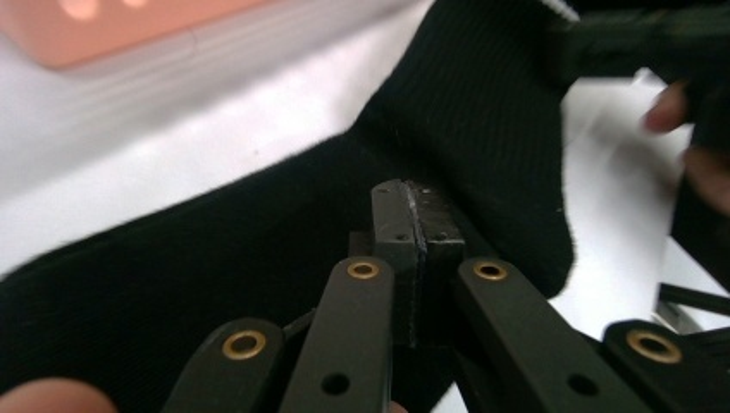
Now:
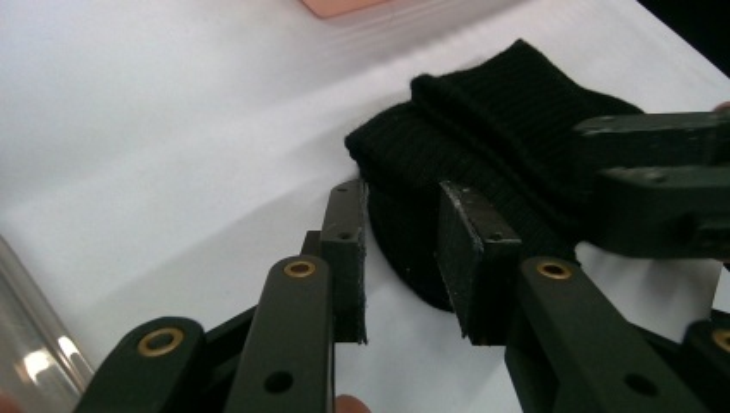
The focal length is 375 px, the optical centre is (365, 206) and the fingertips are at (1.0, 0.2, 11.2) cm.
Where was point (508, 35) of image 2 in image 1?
[381, 55]
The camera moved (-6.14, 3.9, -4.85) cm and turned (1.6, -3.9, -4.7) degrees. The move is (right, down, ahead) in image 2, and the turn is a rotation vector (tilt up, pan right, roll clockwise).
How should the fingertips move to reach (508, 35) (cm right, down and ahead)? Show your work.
Same point in image 1: (381, 55)
Lens distortion: small
Without the rotation = (381, 55) rotated by (-1.6, 3.9, 4.7) degrees = (418, 69)
Parallax in x = 418 - 508 = -90 px
Pixels from centre = 418 - 365 = 53 px
Depth = (focal length × move right - pixels from centre × move ahead) / parallax = (375 × (-6.14) - 53 × (-4.85)) / (-90) = (-2302.5 - (-257.05)) / (-90) = -2045.45 / (-90) = 22.7 cm
Right of the camera ≈ 8.8 cm
Down from the camera ≈ -10.5 cm
From the fingertips = (right, down, depth) - fingertips = (8.8, -10.5, 22.7) - (1.0, 0.2, 11.2) = (7.8, -10.7, 11.5) cm
Would closing now pinch that exact spot? no
